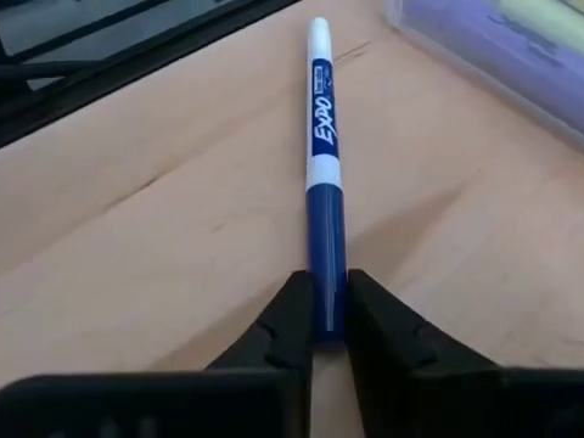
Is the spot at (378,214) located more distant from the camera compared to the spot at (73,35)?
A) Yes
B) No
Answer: B
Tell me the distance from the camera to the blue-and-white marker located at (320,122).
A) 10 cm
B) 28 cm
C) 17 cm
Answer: A
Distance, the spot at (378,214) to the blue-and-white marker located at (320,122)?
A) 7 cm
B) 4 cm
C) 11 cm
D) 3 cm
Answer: D
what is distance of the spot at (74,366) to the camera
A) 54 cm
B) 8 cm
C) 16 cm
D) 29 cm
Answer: B
